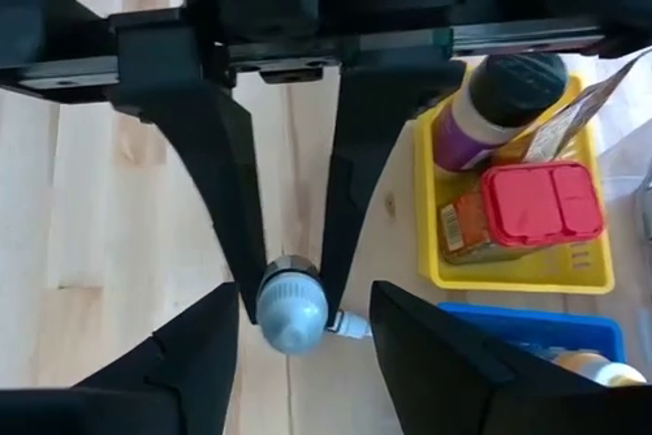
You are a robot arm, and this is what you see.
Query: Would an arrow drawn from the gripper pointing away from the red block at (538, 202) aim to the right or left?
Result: left
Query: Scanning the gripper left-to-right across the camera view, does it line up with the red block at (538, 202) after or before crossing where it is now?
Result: after
